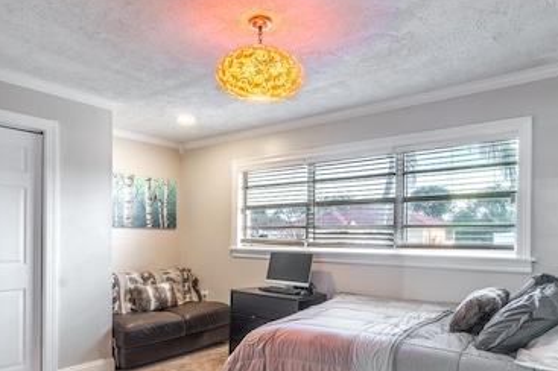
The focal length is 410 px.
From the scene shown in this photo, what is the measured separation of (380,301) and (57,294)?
8.76ft

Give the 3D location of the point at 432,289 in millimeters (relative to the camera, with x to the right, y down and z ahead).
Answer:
(1279, 878, 3384)

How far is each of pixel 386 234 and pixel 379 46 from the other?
174cm

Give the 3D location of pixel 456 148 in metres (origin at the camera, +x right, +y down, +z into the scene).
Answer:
(1.47, -0.29, 3.51)

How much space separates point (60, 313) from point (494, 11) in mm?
3704

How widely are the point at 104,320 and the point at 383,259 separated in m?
2.60

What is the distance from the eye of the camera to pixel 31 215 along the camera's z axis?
10.8ft

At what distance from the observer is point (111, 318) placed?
3.72 meters

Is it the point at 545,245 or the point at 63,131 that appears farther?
the point at 63,131

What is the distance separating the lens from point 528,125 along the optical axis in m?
3.15

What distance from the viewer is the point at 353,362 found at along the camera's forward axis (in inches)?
79.0

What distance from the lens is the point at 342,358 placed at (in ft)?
6.72

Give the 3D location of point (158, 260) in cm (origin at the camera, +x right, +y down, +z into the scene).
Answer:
(-147, 94, 498)

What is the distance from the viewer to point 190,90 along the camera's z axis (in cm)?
353

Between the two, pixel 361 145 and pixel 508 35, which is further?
pixel 361 145

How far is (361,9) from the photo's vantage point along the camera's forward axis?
2319 millimetres

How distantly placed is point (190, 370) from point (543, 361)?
9.37 ft

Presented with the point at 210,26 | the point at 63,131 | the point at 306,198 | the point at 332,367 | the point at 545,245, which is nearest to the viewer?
the point at 332,367

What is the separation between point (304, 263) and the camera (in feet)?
13.2

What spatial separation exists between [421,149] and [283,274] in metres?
1.75

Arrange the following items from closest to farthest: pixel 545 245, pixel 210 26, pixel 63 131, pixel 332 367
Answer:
1. pixel 332 367
2. pixel 210 26
3. pixel 545 245
4. pixel 63 131

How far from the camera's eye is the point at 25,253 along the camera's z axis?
3.23 m

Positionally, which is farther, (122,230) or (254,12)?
(122,230)
